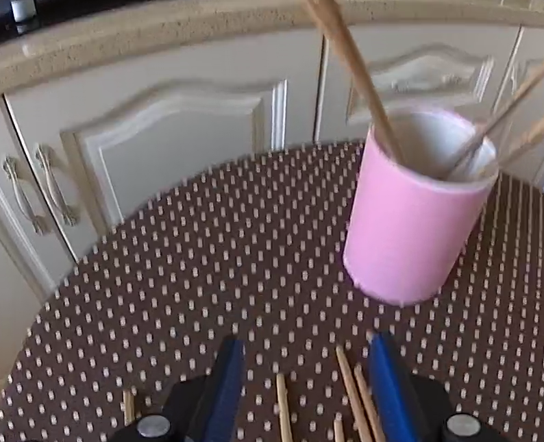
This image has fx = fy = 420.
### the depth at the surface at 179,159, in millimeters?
~567 millimeters

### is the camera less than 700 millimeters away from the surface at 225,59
yes

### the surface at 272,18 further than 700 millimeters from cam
no

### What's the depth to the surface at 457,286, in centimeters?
~29.1 centimeters

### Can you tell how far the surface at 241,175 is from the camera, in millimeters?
~368 millimeters

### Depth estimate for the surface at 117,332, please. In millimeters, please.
~260 millimeters

